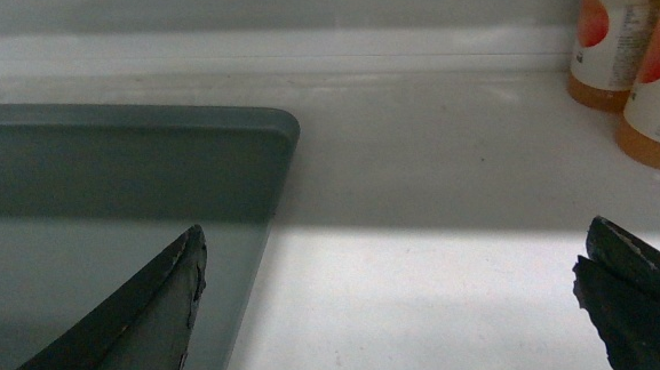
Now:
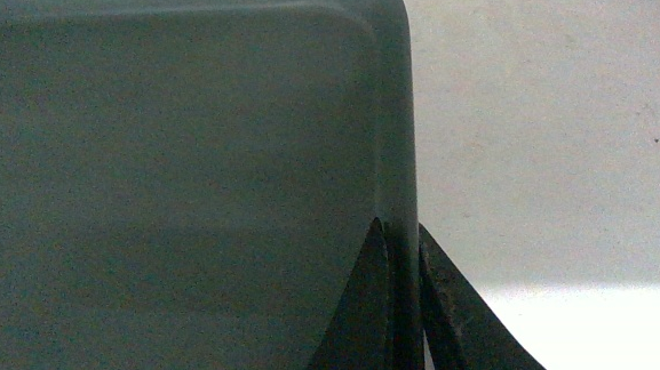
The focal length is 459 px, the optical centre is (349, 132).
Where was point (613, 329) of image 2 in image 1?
[425, 249]
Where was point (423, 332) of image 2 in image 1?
on the gripper
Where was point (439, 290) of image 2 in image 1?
on the gripper
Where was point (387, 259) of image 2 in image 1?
on the gripper
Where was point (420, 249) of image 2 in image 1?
on the gripper
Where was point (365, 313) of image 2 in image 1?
on the gripper
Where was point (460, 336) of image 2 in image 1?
on the gripper
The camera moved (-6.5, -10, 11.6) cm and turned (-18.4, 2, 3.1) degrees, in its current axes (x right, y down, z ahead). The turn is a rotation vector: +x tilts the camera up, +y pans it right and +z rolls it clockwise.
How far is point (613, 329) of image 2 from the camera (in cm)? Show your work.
Match in image 1: (425, 249)
Lens distortion: small
Corrected for the turn = (425, 249) rotated by (18.4, -2, -3.1) degrees = (409, 95)
Shift in y = 95 - 329 = -234 px
Pixels from centre = 95 - 132 = -37 px
Depth = (focal length × move down - pixels from centre × move ahead) / shift = (459 × (-10) - (-37) × 11.6) / (-234) = (-4590 - (-429.2)) / (-234) = -4160.8 / (-234) = 17.8 cm
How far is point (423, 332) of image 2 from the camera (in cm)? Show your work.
Match in image 1: it moves with the camera, so can't triangulate
Depth ≈ 7.6 cm
